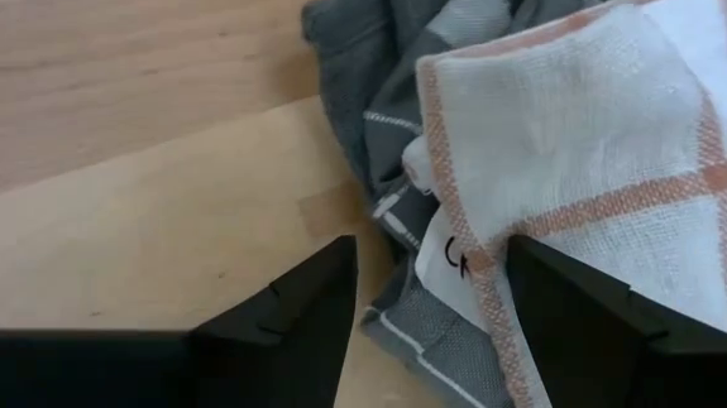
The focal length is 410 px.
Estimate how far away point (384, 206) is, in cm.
11.2
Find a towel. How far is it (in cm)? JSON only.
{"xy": [603, 116], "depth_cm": 9.6}
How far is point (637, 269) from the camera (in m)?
0.098
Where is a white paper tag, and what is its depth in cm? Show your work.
Pixel: (440, 267)
Edges: (425, 286), (465, 268)
Size in the image = sqrt((465 - 425)^2 + (286 - 268)^2) = 44 px
True size ≈ 1.2 cm
Distance from the camera = focal length * true size / size in the image = 410 * 1.2 / 44 = 11.2 cm
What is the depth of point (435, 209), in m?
0.110
